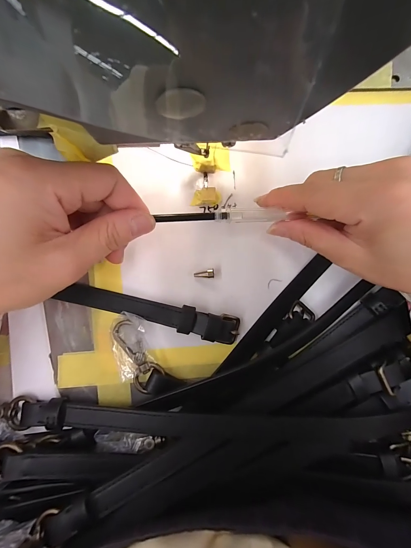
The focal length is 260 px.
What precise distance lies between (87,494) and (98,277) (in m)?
0.139

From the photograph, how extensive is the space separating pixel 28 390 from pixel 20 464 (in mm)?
47

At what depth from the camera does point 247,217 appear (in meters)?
0.162

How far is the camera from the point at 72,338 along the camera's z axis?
197 millimetres

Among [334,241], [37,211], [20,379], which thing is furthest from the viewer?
[20,379]

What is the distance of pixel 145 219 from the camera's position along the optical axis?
14.4cm

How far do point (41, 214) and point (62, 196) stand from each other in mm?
12

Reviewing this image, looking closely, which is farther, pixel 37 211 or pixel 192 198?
pixel 192 198

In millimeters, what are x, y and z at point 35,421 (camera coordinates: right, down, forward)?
(-118, 102, 181)

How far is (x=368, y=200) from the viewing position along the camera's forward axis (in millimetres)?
126

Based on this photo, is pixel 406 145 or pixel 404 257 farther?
pixel 406 145

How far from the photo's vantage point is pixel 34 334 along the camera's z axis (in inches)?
7.65

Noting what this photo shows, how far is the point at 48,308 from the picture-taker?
19.5cm

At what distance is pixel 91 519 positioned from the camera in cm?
15.6

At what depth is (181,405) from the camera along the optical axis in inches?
7.58

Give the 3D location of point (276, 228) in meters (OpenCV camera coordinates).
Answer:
(0.048, -0.030, 0.175)

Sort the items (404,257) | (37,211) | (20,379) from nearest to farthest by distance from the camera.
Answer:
(37,211), (404,257), (20,379)

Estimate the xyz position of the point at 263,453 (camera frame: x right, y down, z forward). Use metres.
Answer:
(0.039, 0.121, 0.175)

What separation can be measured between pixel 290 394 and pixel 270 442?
0.112 ft

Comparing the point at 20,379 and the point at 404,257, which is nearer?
the point at 404,257

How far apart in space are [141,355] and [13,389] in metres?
0.098

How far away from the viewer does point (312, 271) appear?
204mm

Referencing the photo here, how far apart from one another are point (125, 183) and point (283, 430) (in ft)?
0.614
